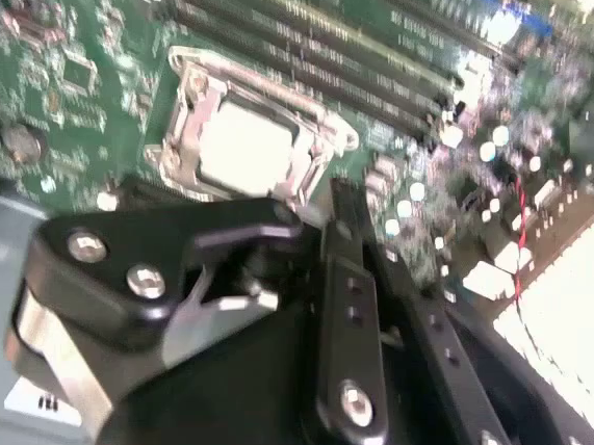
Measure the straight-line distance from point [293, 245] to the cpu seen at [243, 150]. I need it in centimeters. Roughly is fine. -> 7
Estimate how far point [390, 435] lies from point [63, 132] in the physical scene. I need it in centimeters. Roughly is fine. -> 18
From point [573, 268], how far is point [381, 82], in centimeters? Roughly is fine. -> 12
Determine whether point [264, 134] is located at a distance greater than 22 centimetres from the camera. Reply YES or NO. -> NO.
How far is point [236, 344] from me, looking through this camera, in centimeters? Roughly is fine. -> 7
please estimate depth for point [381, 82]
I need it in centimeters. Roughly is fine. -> 16
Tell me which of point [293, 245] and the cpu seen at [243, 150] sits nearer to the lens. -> point [293, 245]
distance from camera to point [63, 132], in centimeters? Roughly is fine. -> 18
